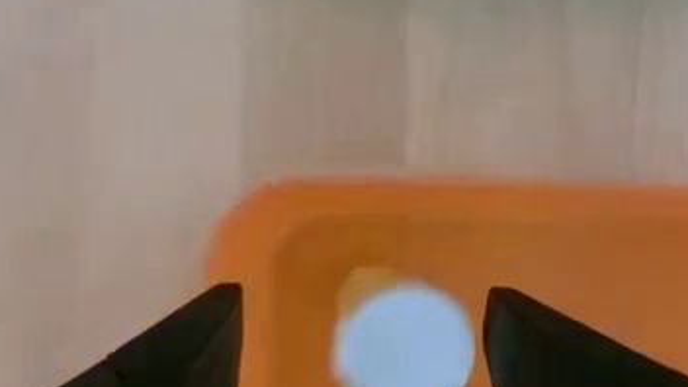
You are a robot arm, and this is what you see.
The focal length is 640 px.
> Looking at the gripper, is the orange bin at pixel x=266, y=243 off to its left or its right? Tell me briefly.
Left, I think.
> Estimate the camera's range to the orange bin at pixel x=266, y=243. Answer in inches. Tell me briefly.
7 inches.
